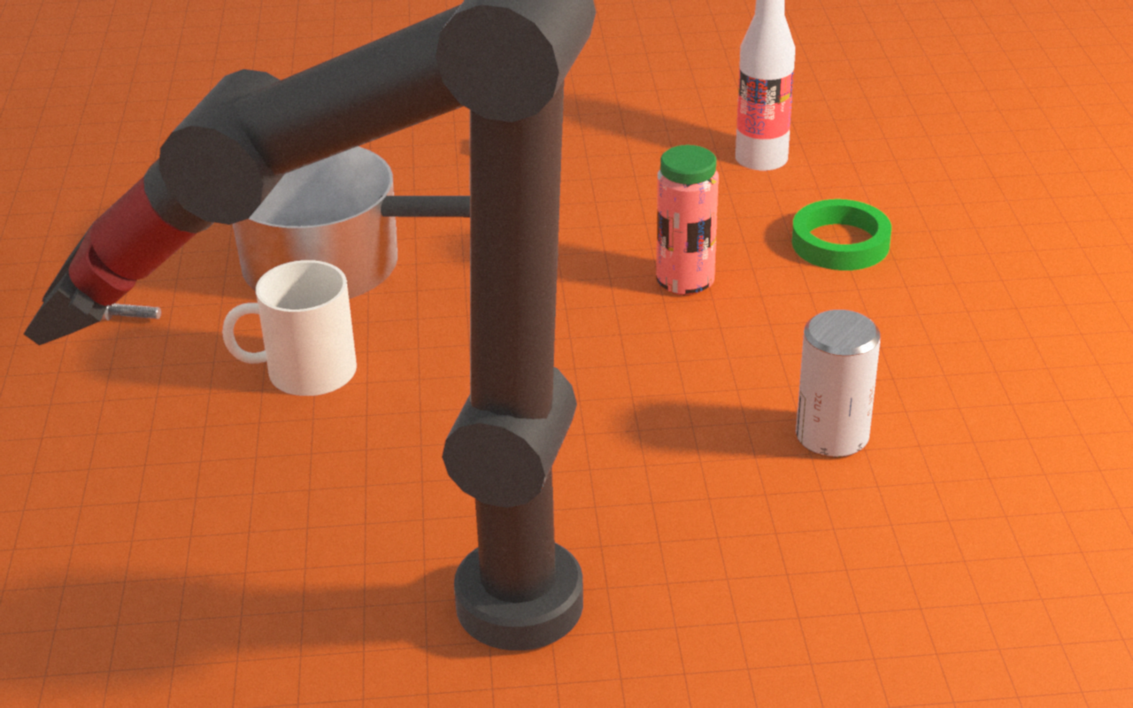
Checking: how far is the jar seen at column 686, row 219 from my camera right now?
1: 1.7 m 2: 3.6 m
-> 1
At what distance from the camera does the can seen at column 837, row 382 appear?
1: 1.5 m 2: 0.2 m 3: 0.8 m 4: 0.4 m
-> 1
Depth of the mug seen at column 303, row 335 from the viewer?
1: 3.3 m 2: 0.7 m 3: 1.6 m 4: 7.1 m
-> 3
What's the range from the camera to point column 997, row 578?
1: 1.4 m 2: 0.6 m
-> 1
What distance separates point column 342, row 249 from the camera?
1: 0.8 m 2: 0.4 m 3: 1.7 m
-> 3
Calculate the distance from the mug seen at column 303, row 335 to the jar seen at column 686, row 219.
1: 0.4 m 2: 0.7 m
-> 1
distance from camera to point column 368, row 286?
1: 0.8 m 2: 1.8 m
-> 2
